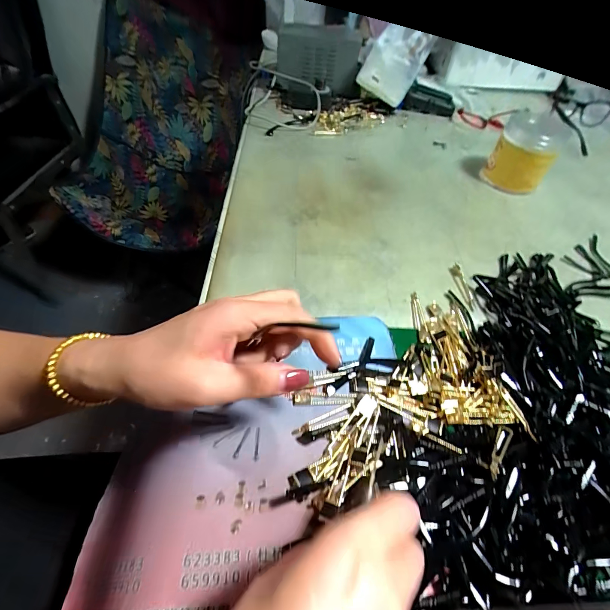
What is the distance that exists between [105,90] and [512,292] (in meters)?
1.316

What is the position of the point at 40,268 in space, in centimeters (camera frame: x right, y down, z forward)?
(-99.3, -13.6, 126.2)

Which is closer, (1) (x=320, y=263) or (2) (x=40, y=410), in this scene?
(2) (x=40, y=410)

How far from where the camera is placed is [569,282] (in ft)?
1.321

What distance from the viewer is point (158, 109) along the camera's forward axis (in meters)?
1.128

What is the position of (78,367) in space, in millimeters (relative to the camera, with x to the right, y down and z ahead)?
(-140, 38, 207)

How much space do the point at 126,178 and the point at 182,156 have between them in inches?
8.05

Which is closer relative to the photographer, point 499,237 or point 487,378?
point 487,378

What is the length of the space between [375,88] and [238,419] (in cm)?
71.6

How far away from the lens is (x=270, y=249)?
393 mm

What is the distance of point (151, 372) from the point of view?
0.189 m

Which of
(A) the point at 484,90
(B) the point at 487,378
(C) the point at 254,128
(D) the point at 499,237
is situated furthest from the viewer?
(A) the point at 484,90

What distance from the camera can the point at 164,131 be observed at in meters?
1.168

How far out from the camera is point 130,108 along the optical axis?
3.549ft

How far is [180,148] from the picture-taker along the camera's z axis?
1188 millimetres

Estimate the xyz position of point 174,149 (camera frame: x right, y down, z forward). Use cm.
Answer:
(-45.8, -54.6, 118.6)

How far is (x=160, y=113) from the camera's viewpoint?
1.136 meters

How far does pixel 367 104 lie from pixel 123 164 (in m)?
0.863

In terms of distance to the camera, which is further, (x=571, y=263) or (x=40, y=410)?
(x=571, y=263)

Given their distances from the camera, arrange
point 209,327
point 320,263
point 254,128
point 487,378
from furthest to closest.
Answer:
point 254,128 → point 320,263 → point 487,378 → point 209,327

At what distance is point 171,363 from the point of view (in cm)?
18.9

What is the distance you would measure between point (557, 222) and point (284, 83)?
0.557 m

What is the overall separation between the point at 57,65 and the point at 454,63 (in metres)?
1.316
